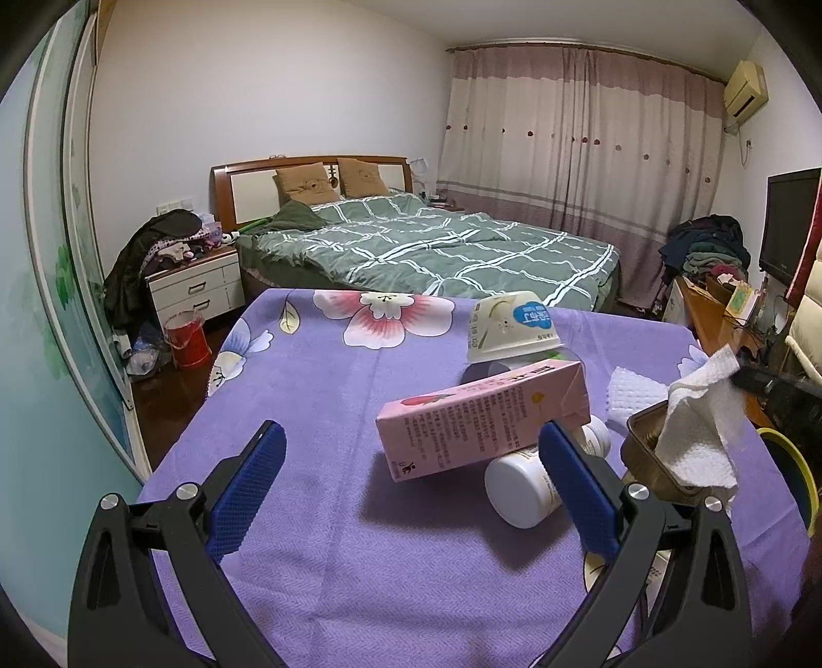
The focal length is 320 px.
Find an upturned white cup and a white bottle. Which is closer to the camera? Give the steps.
Upturned white cup: at (514, 329), depth: about 23.9 cm
White bottle: at (519, 488), depth: about 14.6 cm
Depths: 14.6 < 23.9
Closer: white bottle
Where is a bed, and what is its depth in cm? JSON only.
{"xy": [436, 246], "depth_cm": 135.3}
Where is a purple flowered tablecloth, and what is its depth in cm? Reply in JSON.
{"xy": [318, 390], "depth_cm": 26.4}
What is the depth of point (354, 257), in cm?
116.9
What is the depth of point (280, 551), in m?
0.138
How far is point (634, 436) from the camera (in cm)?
14.8
